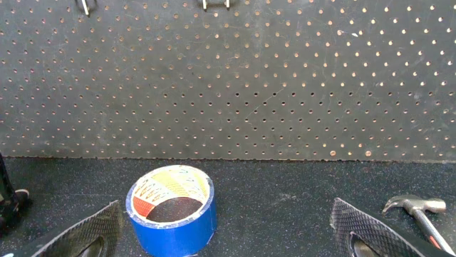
Prompt: Determine the left-right offset of the tape roll seen at x=171, y=210 from the fingertips.
Response: Looks like 7.1 cm to the left.

Prompt: For the hammer seen at x=417, y=208, what's the left/right correction for the gripper?
Response: Probably 21.0 cm to the right.

Prompt: Tell me the along-axis distance from the gripper's tips to the pegboard seen at x=228, y=86.
Response: Estimated 24.3 cm.

